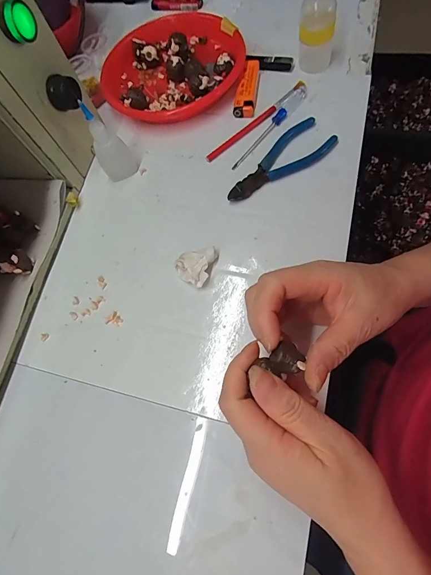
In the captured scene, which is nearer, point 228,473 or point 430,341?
point 228,473

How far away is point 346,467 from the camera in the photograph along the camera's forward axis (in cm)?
18.7

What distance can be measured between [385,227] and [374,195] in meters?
0.118

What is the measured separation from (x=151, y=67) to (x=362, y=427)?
50.0 centimetres

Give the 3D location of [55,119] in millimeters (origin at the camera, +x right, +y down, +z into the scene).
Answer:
(-160, -168, 337)

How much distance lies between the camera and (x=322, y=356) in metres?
0.202

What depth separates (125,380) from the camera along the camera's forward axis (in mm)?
297

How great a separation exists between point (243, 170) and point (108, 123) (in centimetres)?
20.3

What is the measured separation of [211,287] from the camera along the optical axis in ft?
1.033

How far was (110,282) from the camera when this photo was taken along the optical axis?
0.335 meters

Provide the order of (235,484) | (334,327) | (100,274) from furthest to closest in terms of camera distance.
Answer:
(100,274) > (235,484) > (334,327)

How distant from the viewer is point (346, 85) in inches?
14.87

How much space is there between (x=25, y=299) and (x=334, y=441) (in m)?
0.301

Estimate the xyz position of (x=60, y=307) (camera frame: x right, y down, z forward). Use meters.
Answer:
(-0.155, 0.020, 0.335)

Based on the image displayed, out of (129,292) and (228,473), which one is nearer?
(228,473)

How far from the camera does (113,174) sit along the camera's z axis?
378 millimetres

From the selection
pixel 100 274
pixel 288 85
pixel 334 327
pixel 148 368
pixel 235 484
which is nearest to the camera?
pixel 334 327

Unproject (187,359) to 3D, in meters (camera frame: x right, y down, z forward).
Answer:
(-0.025, 0.064, 0.296)

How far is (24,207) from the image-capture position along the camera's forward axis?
1.185ft

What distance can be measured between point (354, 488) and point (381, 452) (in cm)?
14.1

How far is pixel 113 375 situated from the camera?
30.0 centimetres

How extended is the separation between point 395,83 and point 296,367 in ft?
3.511
